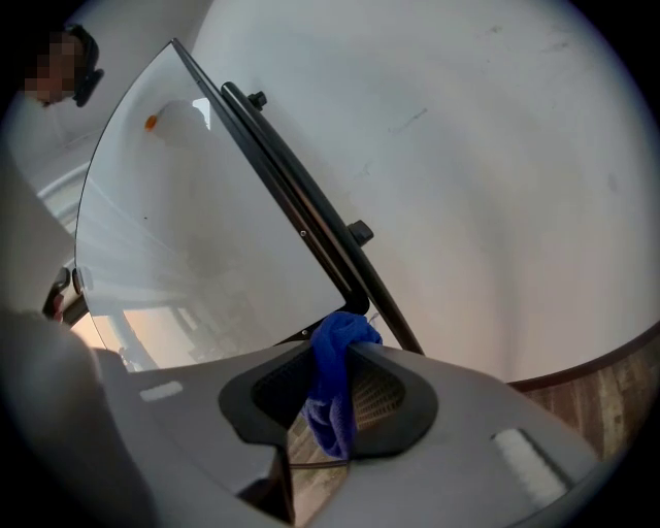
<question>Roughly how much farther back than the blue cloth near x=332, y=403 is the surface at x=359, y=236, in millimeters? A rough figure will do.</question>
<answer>52 millimetres</answer>
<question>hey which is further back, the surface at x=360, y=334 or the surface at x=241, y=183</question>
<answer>The surface at x=241, y=183</answer>
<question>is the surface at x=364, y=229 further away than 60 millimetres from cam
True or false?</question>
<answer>True</answer>
